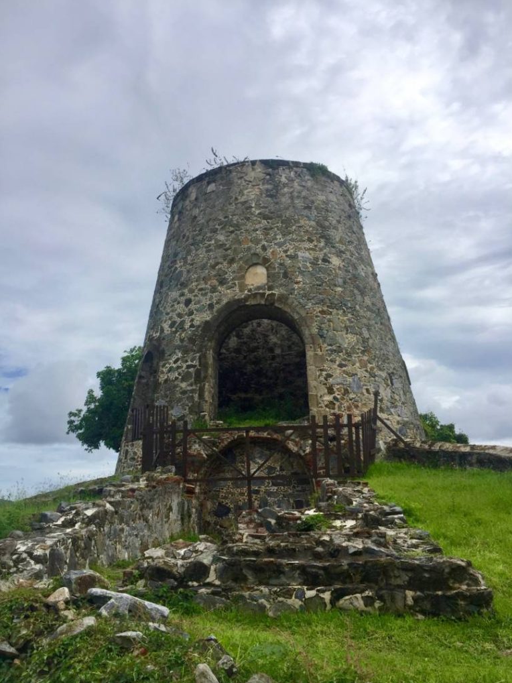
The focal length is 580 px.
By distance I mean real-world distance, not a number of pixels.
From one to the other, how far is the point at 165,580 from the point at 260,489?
22.8 feet

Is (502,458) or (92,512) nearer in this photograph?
(92,512)

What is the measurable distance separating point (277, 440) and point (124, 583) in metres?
6.71

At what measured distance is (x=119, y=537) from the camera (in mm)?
7619

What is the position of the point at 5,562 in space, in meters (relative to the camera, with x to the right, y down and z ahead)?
(-2.21, 1.95, 5.10)

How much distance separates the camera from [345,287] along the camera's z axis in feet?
44.8

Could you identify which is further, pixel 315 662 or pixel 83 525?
pixel 83 525

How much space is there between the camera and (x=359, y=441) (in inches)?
439

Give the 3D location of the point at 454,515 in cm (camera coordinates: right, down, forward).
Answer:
(257, 226, 751)

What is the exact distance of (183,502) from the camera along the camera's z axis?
10736 mm

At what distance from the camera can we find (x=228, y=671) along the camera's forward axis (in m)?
3.17

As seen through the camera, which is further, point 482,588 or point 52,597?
point 482,588

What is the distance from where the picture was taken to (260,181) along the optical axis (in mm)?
14591

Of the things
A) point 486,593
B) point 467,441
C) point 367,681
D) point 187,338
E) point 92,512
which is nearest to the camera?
point 367,681

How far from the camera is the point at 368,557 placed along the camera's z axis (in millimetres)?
5287

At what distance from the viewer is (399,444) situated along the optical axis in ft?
40.6

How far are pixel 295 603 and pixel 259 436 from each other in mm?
7114

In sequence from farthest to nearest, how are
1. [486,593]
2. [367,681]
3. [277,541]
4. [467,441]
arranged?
[467,441], [277,541], [486,593], [367,681]

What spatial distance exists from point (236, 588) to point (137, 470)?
774 cm

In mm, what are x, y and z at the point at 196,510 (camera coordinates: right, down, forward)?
(-1181, 3362, 11502)

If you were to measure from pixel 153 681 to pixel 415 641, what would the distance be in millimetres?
2243

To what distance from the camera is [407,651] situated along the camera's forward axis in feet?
13.5

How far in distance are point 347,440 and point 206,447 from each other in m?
2.91
